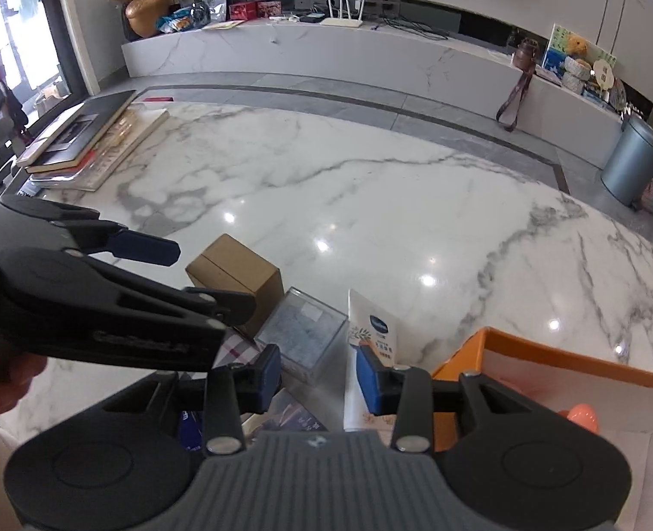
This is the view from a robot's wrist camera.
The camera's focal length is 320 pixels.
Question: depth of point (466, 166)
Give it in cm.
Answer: 38.8 cm

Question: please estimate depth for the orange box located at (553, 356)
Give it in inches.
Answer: 5.0 in

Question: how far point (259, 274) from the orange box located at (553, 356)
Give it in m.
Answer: 0.185 m

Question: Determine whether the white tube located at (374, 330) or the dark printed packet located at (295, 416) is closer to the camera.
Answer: the dark printed packet

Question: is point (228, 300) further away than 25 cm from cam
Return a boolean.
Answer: false

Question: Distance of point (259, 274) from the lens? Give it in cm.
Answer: 21.4 cm

